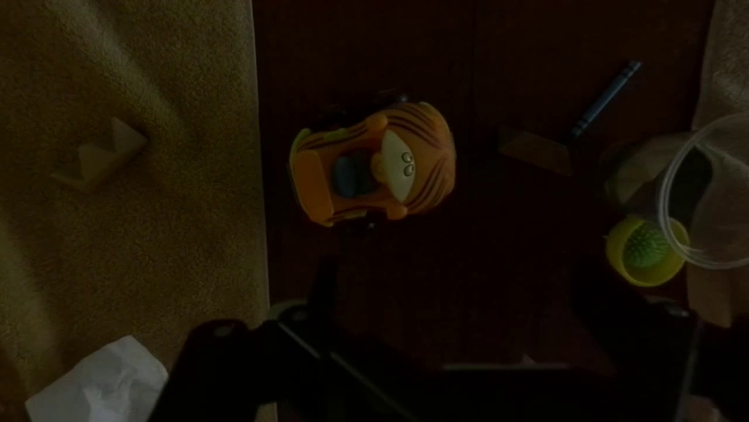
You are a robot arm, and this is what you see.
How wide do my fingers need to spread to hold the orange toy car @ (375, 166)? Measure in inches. About 2.7 inches, judging by the image.
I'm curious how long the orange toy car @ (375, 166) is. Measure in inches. Maybe 4.5 inches.
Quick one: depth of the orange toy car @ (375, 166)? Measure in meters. The camera is 0.288 meters from the orange toy car @ (375, 166).
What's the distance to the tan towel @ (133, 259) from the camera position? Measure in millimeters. The tan towel @ (133, 259) sits about 333 millimeters away.
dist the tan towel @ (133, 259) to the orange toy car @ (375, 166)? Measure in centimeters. My estimate is 20.5 centimeters.
